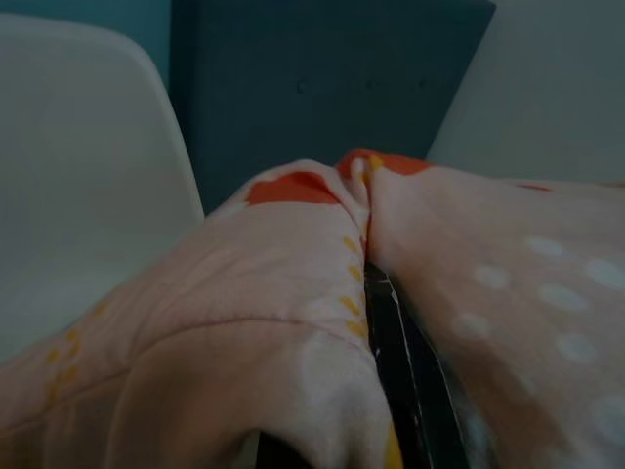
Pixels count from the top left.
(1) quick q: the point at <337, 175> under 20 centimetres from the cam?
Solution: Yes
(2) the point at <186, 304> further than 10 centimetres from cam
Solution: No
(3) Is the point at <195, 326> at a shallower depth than the point at <396, 200>?
Solution: Yes
(4) Which sits further from the lens, the point at <381, 187> or the point at <299, 251>?
Solution: The point at <381, 187>
